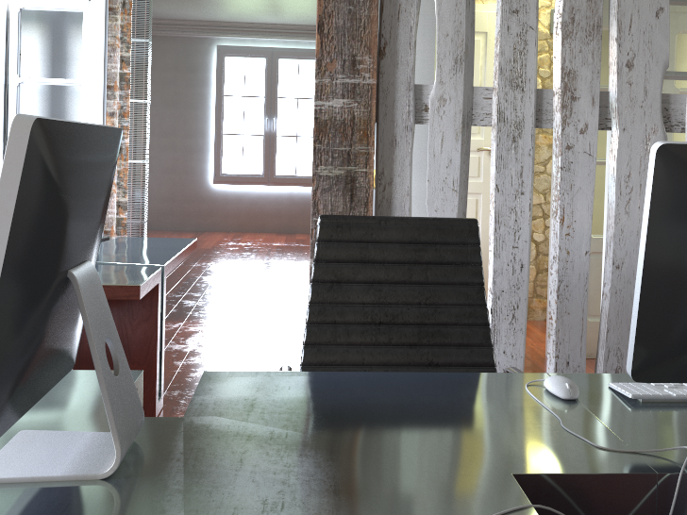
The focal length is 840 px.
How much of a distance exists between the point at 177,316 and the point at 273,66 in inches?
259

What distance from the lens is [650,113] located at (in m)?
2.47

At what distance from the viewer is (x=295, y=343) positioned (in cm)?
525

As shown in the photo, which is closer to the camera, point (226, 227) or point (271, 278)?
point (271, 278)

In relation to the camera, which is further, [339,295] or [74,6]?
[74,6]

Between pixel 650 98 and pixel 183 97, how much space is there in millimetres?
10141

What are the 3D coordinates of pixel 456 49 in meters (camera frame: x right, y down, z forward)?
(0.33, -0.62, 2.42)

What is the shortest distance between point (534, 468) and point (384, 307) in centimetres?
92

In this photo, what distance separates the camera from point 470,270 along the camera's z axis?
2.15 metres

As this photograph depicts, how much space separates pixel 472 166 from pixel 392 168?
361 centimetres

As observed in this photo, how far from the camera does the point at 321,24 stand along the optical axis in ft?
7.71

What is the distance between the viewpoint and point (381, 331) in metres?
2.11

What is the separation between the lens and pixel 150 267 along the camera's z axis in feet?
12.2

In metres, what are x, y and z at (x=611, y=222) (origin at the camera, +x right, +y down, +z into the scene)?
(0.81, -0.11, 2.52)

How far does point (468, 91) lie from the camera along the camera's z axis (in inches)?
96.3

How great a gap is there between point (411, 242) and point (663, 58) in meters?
1.02

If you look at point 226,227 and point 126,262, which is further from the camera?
point 226,227

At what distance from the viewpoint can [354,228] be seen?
213cm

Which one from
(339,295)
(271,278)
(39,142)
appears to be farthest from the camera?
(271,278)

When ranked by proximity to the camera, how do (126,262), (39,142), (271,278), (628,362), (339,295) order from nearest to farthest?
(39,142) < (628,362) < (339,295) < (126,262) < (271,278)

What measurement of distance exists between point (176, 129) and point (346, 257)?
1028cm

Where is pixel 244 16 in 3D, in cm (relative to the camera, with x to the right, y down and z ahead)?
(-134, -327, 1114)

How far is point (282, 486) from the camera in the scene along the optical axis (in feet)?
3.81
